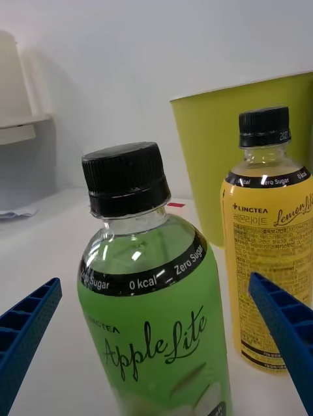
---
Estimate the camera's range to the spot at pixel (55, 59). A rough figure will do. 712 millimetres.
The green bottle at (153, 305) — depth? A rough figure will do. 88 millimetres.
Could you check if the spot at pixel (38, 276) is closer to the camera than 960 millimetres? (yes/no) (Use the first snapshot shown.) Yes.
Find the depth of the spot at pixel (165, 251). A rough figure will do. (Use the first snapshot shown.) 94 millimetres.
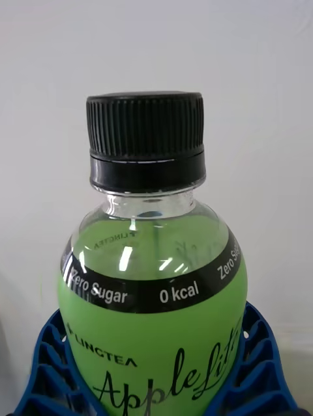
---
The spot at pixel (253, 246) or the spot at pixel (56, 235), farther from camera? The spot at pixel (56, 235).
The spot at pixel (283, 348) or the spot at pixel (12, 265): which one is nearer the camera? The spot at pixel (283, 348).
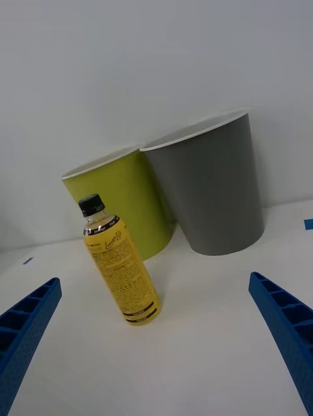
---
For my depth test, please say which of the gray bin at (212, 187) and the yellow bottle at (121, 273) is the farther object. The gray bin.
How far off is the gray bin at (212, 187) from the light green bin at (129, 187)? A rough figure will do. 166 millimetres.
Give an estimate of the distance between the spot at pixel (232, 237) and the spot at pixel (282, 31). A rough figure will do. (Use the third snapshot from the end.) 374 millimetres.
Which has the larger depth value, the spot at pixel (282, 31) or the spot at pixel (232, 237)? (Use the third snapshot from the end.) The spot at pixel (282, 31).
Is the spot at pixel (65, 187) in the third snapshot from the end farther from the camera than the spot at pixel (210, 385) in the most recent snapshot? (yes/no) Yes.
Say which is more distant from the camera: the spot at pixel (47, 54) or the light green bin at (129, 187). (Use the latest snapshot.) The spot at pixel (47, 54).
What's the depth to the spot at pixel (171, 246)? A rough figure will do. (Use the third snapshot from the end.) 96 millimetres.
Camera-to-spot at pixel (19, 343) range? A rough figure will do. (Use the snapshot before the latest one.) 618 millimetres.
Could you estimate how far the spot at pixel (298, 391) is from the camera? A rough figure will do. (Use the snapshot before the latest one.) 245 millimetres.
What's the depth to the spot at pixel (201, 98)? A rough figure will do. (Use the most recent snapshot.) 525 millimetres.
